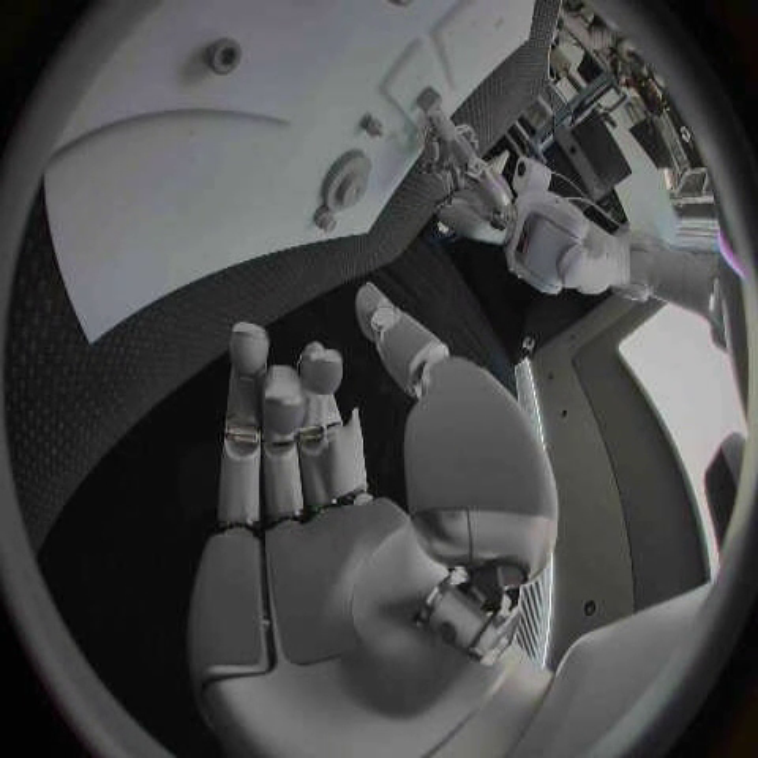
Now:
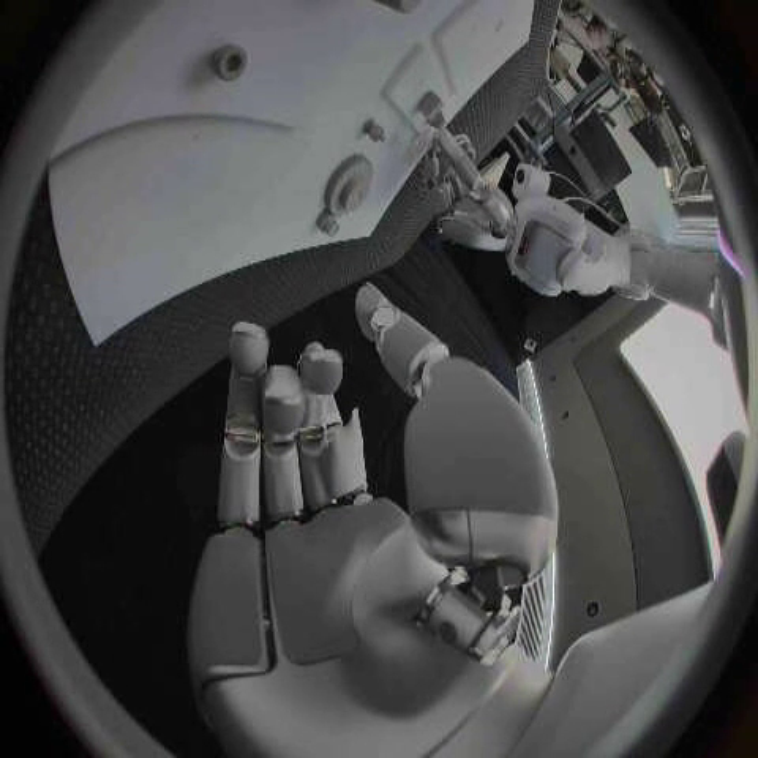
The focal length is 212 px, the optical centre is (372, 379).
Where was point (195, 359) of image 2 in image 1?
[191, 357]
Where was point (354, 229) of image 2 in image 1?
[352, 226]
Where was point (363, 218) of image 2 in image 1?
[361, 215]
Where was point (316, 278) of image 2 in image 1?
[314, 276]
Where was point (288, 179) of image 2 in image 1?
[284, 174]
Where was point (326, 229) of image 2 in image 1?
[323, 226]
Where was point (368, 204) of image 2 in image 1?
[366, 201]
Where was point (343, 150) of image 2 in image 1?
[340, 146]
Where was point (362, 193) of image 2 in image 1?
[360, 189]
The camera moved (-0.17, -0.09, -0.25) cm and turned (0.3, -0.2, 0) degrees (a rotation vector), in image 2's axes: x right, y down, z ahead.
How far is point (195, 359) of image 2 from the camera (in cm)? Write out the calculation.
In image 1: (191, 357)
Lens distortion: too large to triangulate
Depth by eye ≈ 19.0 cm
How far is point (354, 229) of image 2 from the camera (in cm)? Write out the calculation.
In image 1: (352, 226)
Lens distortion: too large to triangulate
Depth by eye ≈ 29.5 cm
